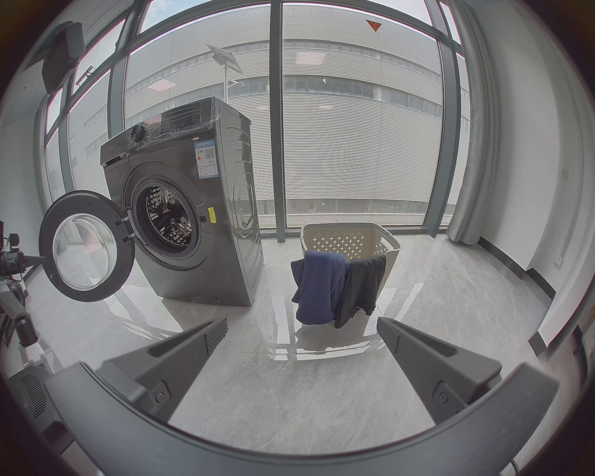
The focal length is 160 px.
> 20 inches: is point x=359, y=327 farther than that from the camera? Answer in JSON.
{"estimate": true}
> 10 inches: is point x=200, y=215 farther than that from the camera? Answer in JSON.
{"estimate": true}
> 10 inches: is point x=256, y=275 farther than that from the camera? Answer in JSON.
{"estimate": true}
